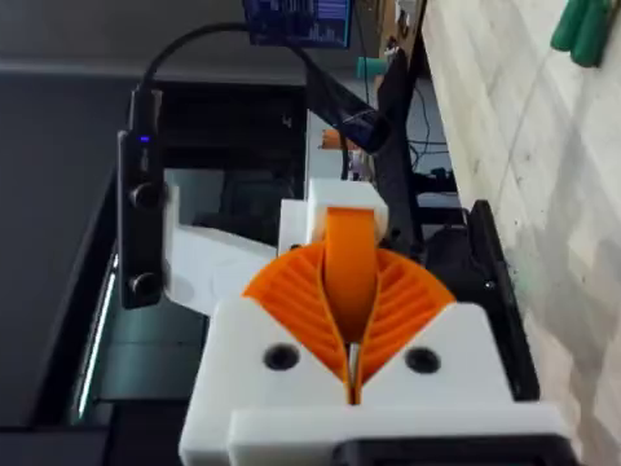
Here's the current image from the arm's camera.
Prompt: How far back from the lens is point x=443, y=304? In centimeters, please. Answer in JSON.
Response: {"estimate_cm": 12.8}

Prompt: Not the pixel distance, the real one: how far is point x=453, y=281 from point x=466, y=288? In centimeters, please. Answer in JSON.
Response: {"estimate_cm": 1.3}

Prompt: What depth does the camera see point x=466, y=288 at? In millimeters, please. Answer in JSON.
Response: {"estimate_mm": 406}

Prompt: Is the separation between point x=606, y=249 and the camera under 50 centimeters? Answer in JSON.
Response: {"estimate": true}

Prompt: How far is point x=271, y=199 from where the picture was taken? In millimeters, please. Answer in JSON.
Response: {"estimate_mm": 3435}

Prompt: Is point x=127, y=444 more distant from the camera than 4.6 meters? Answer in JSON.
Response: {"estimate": false}

